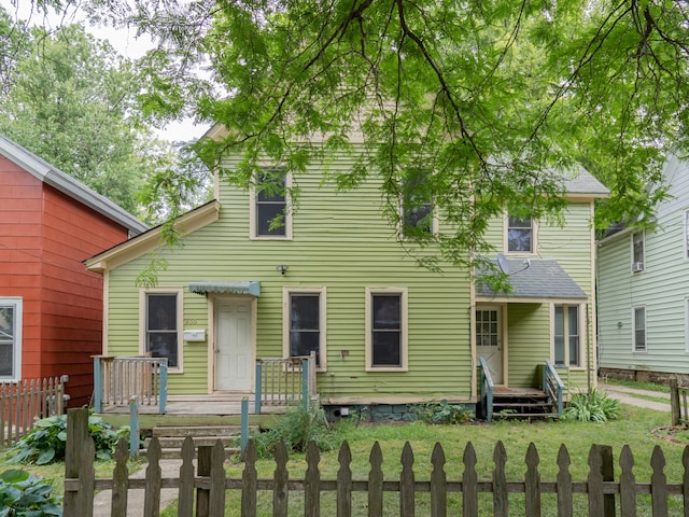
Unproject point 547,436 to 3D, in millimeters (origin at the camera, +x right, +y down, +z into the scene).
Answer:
(3759, 3301, 10336)

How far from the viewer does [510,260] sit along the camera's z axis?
1470cm

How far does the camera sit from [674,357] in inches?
689

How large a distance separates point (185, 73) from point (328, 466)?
5.42 metres

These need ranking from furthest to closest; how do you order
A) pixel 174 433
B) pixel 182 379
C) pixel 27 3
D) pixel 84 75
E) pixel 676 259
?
pixel 84 75
pixel 676 259
pixel 182 379
pixel 174 433
pixel 27 3

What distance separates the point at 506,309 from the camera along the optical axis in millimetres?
14180

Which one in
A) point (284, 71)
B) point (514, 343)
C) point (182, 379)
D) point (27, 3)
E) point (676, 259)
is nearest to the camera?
point (27, 3)

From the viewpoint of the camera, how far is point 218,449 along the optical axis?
3.57m

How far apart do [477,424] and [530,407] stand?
1.94m

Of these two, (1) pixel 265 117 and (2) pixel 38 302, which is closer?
(1) pixel 265 117

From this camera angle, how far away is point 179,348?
11836mm

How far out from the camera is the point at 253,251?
480 inches

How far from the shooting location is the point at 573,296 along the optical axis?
42.8ft

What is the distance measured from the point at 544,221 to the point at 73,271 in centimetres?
1162

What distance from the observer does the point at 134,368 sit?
1062cm

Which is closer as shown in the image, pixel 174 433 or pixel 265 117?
pixel 265 117

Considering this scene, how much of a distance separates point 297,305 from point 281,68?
7138 mm

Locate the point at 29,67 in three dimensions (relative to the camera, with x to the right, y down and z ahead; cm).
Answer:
(-444, -270, 787)

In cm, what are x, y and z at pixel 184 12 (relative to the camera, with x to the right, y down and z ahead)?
(-157, -242, 550)

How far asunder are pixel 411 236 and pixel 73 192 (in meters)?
8.79

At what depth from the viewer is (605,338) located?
74.4 ft

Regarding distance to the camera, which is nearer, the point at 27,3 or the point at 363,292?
the point at 27,3

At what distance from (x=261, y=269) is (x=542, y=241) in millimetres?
7622
